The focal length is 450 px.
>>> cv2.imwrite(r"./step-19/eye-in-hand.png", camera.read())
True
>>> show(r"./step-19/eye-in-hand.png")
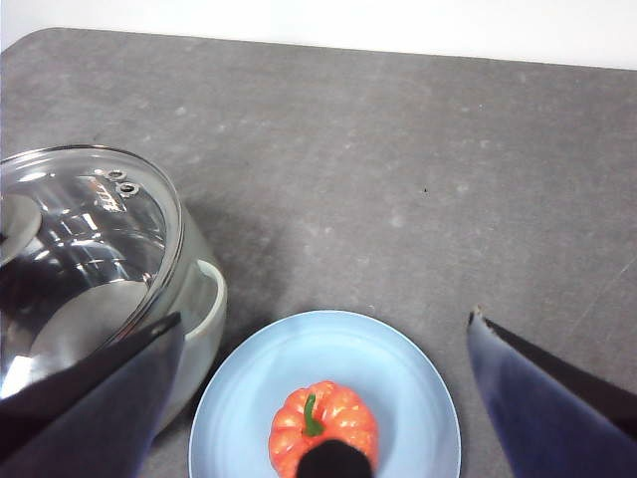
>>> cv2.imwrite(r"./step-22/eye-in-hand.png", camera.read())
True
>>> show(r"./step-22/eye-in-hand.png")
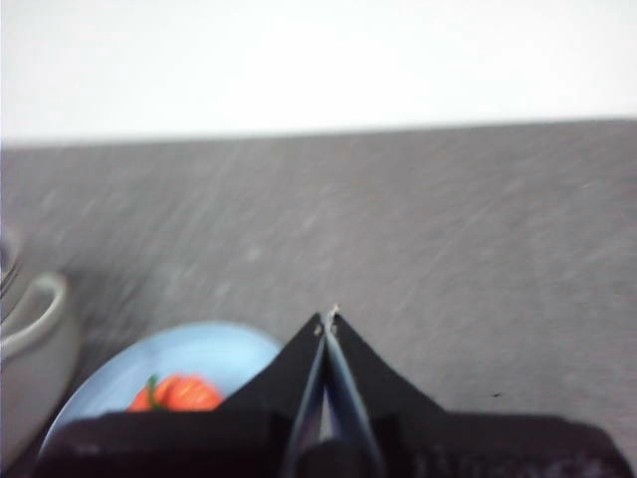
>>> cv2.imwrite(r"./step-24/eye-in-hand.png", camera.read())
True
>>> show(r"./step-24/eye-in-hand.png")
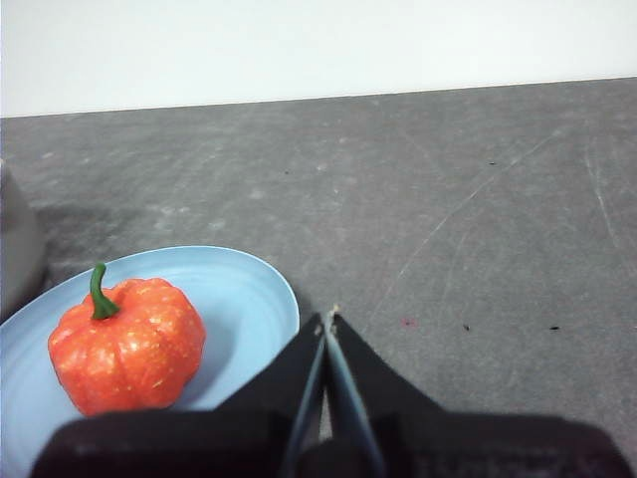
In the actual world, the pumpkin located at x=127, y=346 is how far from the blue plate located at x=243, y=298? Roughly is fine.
108 mm

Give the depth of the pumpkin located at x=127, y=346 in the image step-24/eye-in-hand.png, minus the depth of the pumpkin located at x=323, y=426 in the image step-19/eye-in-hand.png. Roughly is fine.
-77 mm

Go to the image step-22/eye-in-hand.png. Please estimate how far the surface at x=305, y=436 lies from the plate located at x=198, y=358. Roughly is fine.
352 mm

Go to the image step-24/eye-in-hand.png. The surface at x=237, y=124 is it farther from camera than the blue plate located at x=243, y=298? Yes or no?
yes

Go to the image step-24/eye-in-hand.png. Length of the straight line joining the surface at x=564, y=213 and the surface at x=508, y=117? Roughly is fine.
249 mm

